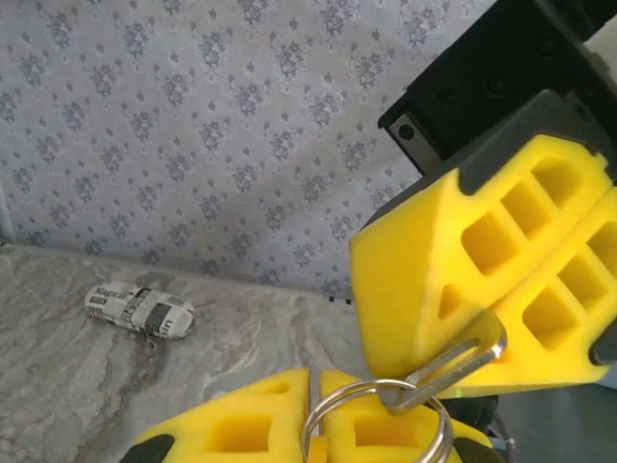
the spot at pixel (397, 304) z-depth ... 3 inches
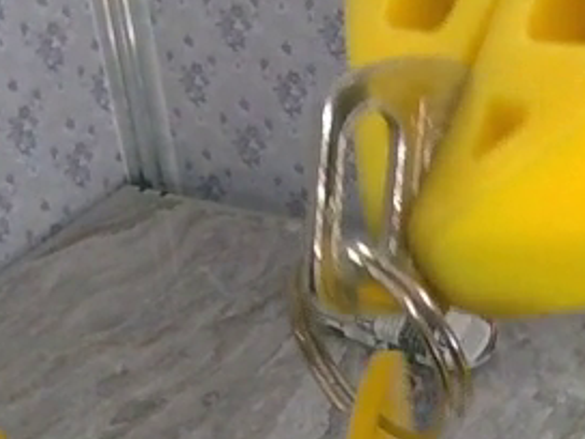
the spot at pixel (183, 227) z-depth ... 32 inches
